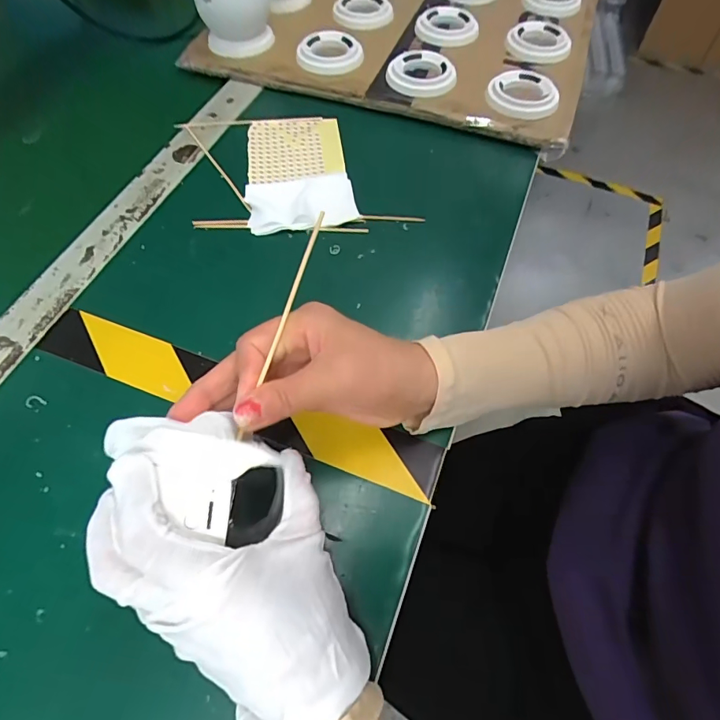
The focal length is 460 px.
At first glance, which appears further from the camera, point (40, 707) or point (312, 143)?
point (312, 143)

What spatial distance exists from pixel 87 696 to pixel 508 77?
608 mm

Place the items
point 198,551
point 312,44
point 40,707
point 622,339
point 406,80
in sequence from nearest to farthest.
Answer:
point 198,551 → point 40,707 → point 622,339 → point 406,80 → point 312,44

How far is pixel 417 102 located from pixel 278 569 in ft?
1.50

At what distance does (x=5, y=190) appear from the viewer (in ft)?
2.73

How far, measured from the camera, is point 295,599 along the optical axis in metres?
0.20

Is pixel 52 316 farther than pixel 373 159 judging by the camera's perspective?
No

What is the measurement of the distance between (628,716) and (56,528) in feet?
1.24

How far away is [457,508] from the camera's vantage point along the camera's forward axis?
1.578 ft

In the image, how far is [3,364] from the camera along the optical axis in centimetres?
32.7

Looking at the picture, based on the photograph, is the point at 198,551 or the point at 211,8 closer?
the point at 198,551

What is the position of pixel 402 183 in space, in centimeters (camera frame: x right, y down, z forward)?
(4.4, -18.3, 47.8)

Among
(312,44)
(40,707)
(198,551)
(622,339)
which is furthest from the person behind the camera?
(312,44)

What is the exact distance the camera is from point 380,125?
488mm

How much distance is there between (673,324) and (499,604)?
319 millimetres

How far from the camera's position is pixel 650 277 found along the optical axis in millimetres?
1512

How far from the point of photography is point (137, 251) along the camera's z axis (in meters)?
0.38

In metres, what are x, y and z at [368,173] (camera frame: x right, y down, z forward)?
(0.008, -0.190, 0.468)

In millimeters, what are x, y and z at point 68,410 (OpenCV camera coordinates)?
(-196, 34, 310)

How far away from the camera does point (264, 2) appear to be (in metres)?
0.52

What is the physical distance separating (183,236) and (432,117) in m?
0.28

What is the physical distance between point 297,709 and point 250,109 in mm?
577

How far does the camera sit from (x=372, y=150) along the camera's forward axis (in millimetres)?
466
